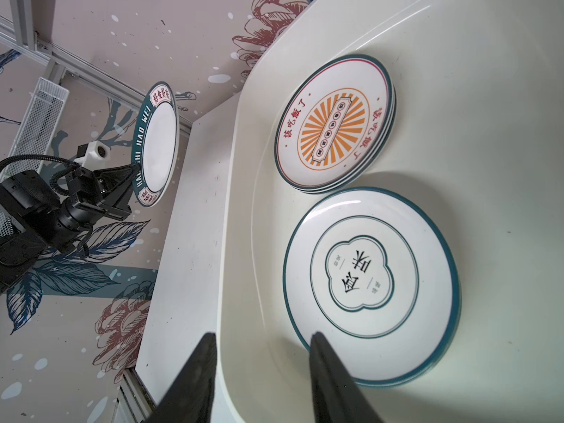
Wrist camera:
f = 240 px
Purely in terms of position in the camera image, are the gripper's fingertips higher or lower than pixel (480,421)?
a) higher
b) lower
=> a) higher
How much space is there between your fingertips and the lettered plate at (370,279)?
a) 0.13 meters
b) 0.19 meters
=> b) 0.19 meters
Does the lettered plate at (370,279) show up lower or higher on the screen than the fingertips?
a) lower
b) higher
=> b) higher
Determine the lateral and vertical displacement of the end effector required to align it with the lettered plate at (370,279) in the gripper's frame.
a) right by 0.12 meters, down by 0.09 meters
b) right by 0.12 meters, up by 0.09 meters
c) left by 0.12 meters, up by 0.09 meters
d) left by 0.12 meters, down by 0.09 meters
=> a) right by 0.12 meters, down by 0.09 meters
